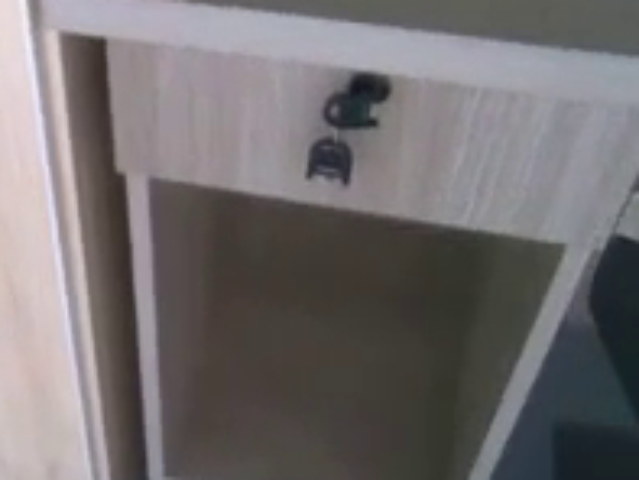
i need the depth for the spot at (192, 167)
~64.3 cm
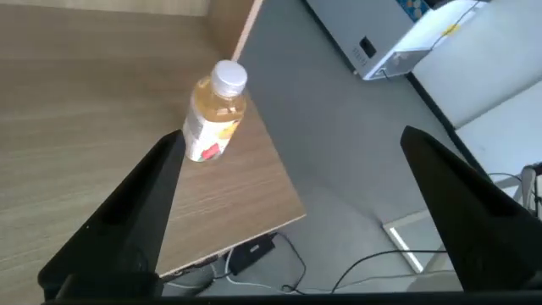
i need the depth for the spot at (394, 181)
~180.6 cm
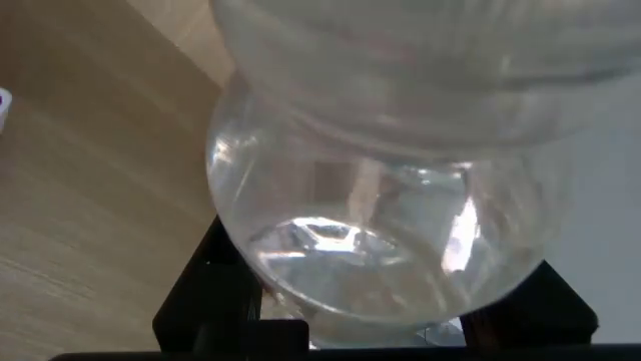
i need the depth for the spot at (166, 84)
~46.2 cm
